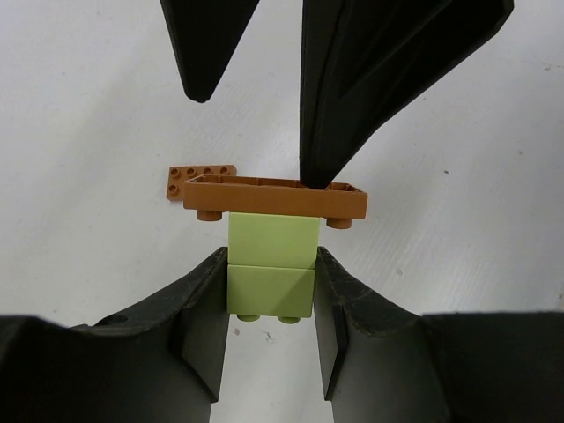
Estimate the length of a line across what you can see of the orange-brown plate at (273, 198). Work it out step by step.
Real size ≈ 6.2 cm
Edge pixels: (184, 196), (366, 207)
Size in pixels = √((366 - 184)² + (207 - 196)²) = 182 px
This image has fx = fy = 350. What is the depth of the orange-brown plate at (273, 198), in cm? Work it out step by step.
Distance = focal length · real size / size in pixels = 350 · 6.2 / 182 = 11.9 cm
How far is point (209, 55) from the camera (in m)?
0.166
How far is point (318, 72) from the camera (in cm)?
9.0
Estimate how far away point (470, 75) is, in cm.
32.0
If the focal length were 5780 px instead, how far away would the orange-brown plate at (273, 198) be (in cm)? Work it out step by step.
Distance = focal length · real size / size in pixels = 5780 · 6.2 / 182 = 196.9 cm
